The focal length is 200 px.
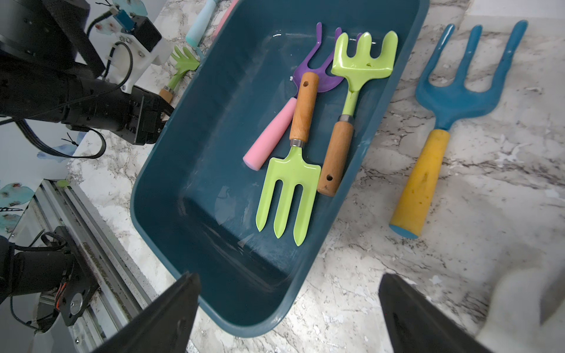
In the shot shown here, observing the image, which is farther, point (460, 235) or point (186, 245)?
point (186, 245)

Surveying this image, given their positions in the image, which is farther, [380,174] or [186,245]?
[186,245]

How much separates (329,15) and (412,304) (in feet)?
1.000

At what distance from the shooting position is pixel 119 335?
6.0 centimetres

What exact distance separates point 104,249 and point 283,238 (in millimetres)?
375

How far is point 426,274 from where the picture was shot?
179 millimetres

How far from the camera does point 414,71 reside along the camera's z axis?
232 millimetres

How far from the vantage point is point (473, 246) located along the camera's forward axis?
6.77 inches

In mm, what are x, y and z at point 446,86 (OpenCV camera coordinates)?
(173, -88, 209)

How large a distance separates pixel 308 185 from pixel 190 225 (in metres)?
0.174

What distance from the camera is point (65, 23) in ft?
0.544

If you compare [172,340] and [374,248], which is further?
[374,248]

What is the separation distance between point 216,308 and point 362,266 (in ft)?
0.465

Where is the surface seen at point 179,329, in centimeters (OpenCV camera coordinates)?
(-4.3, 6.0, 8.2)

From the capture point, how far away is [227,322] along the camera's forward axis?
160mm

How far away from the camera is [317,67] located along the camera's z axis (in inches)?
10.82

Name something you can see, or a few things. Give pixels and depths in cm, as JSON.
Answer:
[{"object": "blue fork", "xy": [449, 101], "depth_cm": 20.0}, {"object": "storage box", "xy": [214, 152], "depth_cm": 30.7}, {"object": "hand rake", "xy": [338, 150], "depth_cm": 20.7}, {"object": "green fork", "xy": [290, 180], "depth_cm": 23.1}, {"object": "marble tabletop", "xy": [382, 244], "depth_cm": 19.8}, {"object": "purple fork", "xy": [269, 140], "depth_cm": 24.5}]

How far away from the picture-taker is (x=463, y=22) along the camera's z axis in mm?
219
